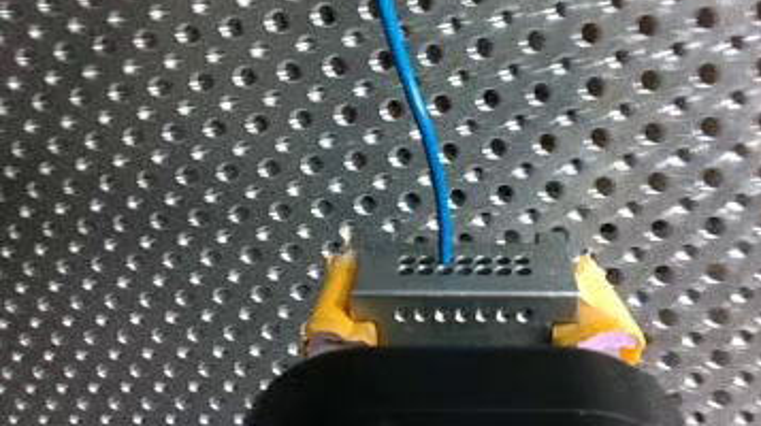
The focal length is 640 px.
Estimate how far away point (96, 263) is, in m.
0.314
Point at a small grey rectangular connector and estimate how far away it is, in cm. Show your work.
Pixel: (493, 299)
Edges: (352, 292), (578, 292)
Span in pixels = 578 - 352 = 226 px
Actual span ≈ 4.3 cm
Depth = focal length × actual span / span in pixels = 640 × 4.3 / 226 = 12.2 cm
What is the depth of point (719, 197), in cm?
24.9
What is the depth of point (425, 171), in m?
0.267
